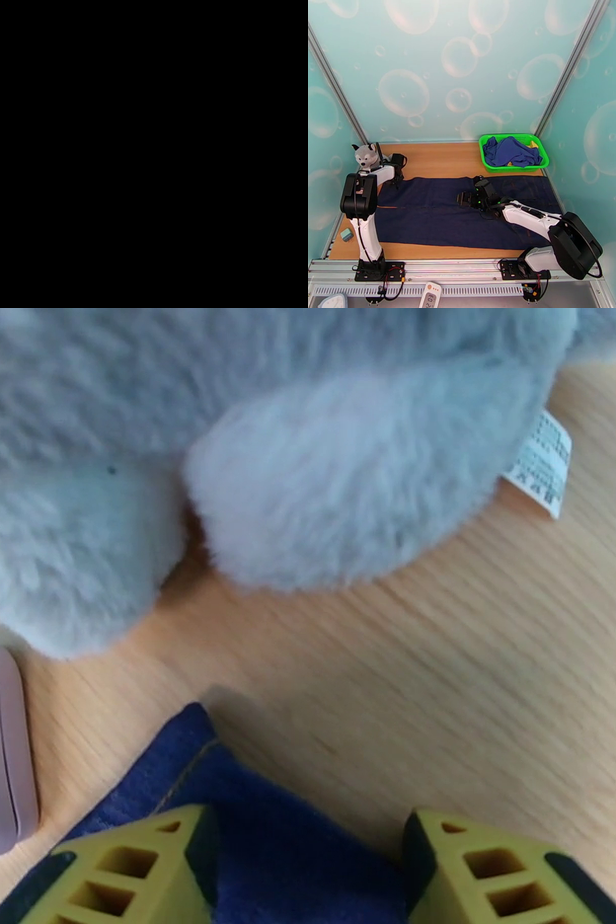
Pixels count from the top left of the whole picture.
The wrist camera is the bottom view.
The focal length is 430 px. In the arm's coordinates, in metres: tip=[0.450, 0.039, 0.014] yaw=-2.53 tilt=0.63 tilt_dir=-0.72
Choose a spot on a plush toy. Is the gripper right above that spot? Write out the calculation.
Plush toy: pixel (238, 460)
Where the gripper would land: (328, 822)
Gap right in the picture ≈ -0.006 m
Gap up in the picture ≈ 0.065 m
Picture right, in the arm's axes = (cos(yaw), sin(yaw)) = (cos(-2.53), sin(-2.53)) = (-0.819, -0.574)
Picture up, in the arm's axes = (-sin(yaw), cos(yaw)) = (0.574, -0.819)
Move = gap right · picture right + gap up · picture up = -0.006 · (-0.819, -0.574) + 0.065 · (0.574, -0.819) = (0.042, -0.050) m
New position = tip + move = (0.450, 0.039) + (0.042, -0.050) = (0.492, -0.011) m
Distance to move = √(0.042² + (-0.050)²) = 0.065 m
Lined up (within 0.02 m)? 0.065 ≥ 0.02, so no
